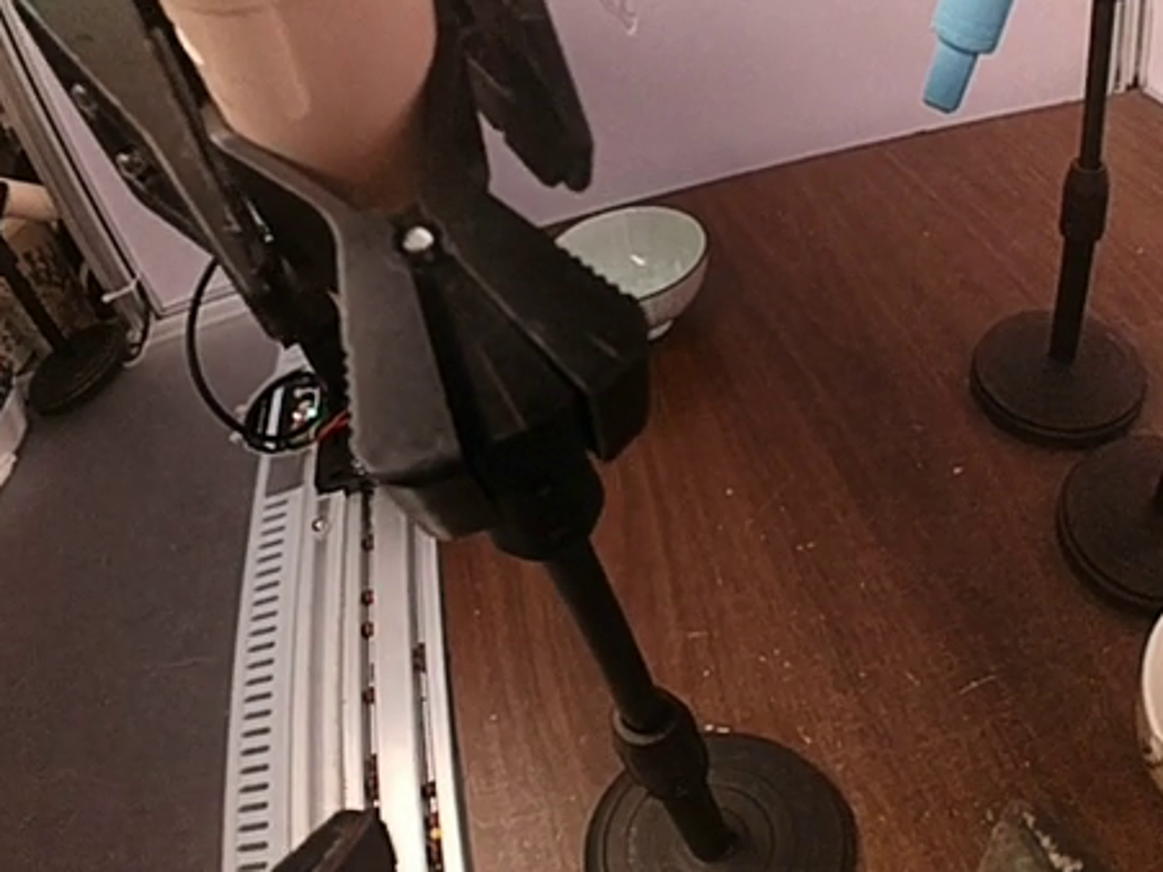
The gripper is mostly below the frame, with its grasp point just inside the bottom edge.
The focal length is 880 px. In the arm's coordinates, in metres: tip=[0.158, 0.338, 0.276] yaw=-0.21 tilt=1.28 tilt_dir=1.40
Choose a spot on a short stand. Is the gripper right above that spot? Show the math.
Short stand: pixel (1055, 377)
Where the gripper would land: below the picture
Error right in the picture ≈ 0.188 m
Error up in the picture ≈ 0.331 m
Picture right, in the arm's axes = (cos(yaw), sin(yaw)) = (cos(-0.21), sin(-0.21)) = (0.978, -0.208)
Picture up, in the arm's axes = (-sin(yaw), cos(yaw)) = (0.208, 0.978)
Move = error right * picture right + error up * picture up = 0.188 * (0.978, -0.208) + 0.331 * (0.208, 0.978) = (0.253, 0.285) m
Goal = tip + move = (0.158, 0.338) + (0.253, 0.285) = (0.411, 0.623) m
Distance to move = sqrt(0.253^2 + 0.285^2) = 0.381 m
Lined up (within 0.02 m)? 0.381 >= 0.02, so no
